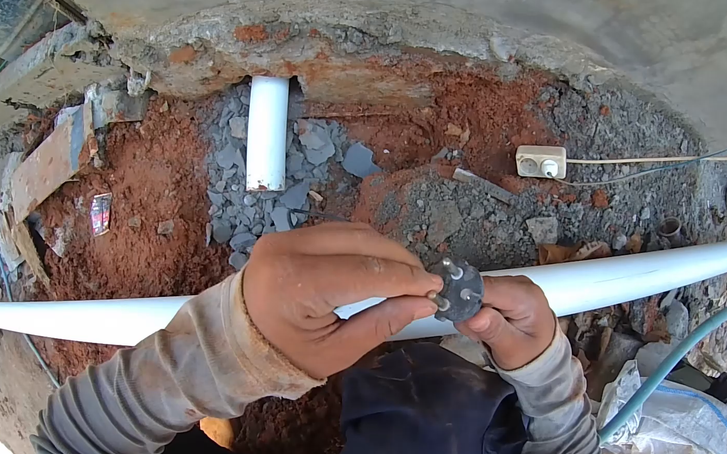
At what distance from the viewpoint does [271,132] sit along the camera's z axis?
64.9 cm

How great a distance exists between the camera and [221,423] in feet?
1.701

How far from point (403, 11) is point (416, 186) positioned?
311mm

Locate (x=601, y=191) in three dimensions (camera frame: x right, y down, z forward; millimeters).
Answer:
(488, -87, 521)

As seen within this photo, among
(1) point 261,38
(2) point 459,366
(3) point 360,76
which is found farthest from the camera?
(3) point 360,76

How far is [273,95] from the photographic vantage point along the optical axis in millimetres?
638

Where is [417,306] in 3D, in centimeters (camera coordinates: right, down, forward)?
(2.7, 3.9, 15.3)

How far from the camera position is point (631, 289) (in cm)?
45.2

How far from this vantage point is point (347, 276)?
0.130 m

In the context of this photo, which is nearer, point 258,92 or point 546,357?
point 546,357

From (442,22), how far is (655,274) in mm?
619

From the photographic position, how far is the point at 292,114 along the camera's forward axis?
0.762 metres

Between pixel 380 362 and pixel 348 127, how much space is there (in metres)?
0.674

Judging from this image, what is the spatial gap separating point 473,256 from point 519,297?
1.232 ft

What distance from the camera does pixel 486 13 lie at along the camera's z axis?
38.3 cm

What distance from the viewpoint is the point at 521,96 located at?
595 millimetres

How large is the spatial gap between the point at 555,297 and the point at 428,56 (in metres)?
0.517

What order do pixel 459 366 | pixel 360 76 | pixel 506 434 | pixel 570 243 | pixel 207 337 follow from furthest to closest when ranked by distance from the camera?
pixel 360 76 → pixel 570 243 → pixel 459 366 → pixel 506 434 → pixel 207 337

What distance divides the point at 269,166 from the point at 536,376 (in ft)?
2.023

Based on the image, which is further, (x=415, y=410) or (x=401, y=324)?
(x=415, y=410)

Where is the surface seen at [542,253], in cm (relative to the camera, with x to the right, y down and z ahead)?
(32.4, 4.3, 51.3)

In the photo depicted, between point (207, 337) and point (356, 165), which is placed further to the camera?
point (356, 165)

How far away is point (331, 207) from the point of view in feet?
2.490
